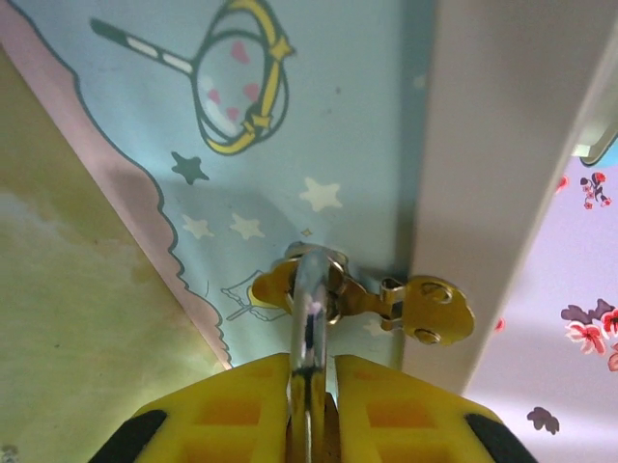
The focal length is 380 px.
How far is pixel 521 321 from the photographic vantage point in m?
0.609

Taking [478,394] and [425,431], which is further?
[478,394]

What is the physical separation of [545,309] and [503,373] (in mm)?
125

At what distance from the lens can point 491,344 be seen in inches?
23.97

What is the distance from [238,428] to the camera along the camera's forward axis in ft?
0.197

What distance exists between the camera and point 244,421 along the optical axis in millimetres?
67

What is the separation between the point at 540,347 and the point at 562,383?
5.6 cm

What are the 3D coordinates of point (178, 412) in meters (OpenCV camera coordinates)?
(-0.022, 0.031, 0.064)

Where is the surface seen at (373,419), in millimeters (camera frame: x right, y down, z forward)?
(11, 32, 64)

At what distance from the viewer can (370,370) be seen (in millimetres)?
80

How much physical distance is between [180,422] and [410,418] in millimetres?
40

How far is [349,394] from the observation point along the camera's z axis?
0.070 meters

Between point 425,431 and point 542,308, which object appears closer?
point 425,431

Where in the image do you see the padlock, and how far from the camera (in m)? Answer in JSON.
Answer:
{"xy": [309, 318], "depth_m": 0.063}

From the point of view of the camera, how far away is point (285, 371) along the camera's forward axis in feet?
0.258

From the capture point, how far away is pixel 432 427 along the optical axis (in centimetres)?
6.1

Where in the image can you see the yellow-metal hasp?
(425, 311)

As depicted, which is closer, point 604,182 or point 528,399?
point 528,399
